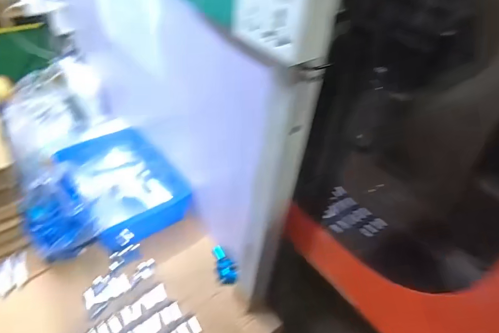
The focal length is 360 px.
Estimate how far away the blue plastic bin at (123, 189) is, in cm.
87.0
